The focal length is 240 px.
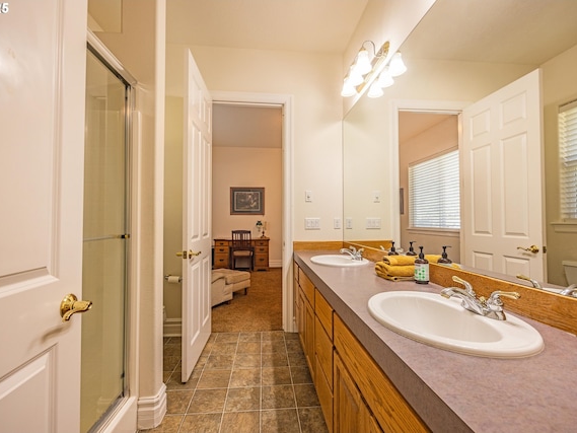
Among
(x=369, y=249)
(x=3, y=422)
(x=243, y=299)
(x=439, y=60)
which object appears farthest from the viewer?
(x=243, y=299)

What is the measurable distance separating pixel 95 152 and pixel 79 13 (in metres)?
0.61

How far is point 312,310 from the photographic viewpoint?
4.86 feet

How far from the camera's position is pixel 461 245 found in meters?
1.10

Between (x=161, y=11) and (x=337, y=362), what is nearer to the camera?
(x=337, y=362)

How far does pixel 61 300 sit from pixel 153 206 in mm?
710

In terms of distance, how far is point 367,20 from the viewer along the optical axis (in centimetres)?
187

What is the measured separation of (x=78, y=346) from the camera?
0.69 metres

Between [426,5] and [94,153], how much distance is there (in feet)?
5.89

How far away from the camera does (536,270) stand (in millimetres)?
795

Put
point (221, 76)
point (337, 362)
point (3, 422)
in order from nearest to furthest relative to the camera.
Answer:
point (3, 422) < point (337, 362) < point (221, 76)

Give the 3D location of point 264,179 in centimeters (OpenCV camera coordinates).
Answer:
(-59, -87, 579)

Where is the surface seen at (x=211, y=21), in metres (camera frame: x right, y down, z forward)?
(-0.63, -1.59, 1.98)

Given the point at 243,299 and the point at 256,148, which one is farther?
the point at 256,148

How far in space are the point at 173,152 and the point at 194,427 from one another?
6.61ft

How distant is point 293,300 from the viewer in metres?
2.29

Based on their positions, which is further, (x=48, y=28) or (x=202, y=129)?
(x=202, y=129)

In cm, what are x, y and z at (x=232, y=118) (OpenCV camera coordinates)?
(-94, -165, 405)

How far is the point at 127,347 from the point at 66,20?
4.51 ft

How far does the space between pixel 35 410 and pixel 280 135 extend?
4792mm

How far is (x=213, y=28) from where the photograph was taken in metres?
2.06

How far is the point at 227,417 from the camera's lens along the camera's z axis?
51.7 inches

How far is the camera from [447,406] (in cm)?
41
